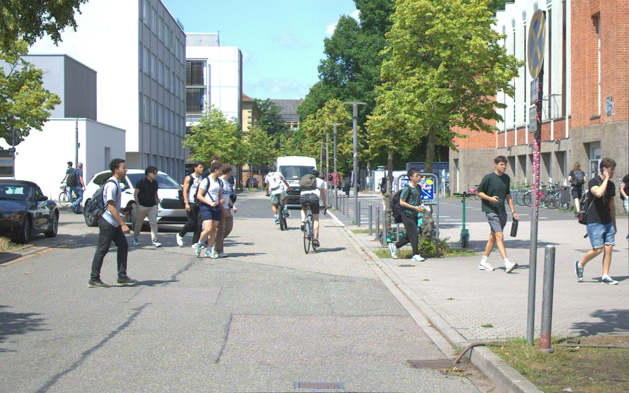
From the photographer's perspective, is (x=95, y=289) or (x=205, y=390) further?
(x=95, y=289)

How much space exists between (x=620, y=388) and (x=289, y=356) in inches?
130

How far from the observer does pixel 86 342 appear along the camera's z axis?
35.4 ft

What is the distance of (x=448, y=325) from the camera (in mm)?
12200

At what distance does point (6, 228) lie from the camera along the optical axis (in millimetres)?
19746

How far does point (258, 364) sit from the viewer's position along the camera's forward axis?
9.60 meters

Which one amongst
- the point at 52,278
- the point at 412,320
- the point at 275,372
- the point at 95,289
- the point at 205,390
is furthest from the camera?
the point at 52,278

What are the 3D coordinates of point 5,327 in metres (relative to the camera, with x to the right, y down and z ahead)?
(-3.17, 1.39, 11.58)

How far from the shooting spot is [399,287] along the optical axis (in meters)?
16.4

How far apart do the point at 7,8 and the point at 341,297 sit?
28.1 feet

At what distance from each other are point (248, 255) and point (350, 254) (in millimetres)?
2110

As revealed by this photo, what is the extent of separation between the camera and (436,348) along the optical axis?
1064cm

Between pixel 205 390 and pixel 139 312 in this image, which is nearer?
pixel 205 390

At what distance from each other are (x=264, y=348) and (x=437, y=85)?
11.5m

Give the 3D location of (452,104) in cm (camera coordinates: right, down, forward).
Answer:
(267, -167, 2138)

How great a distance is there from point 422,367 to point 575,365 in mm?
1427

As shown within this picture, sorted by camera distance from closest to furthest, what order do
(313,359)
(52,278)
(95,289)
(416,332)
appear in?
(313,359) < (416,332) < (95,289) < (52,278)

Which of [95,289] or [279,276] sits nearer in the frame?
[95,289]

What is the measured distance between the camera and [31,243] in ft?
76.7

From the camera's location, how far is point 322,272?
1861cm

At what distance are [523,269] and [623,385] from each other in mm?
10934

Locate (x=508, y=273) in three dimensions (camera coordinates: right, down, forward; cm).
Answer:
(316, 129, 1803)

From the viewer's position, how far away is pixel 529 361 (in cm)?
897
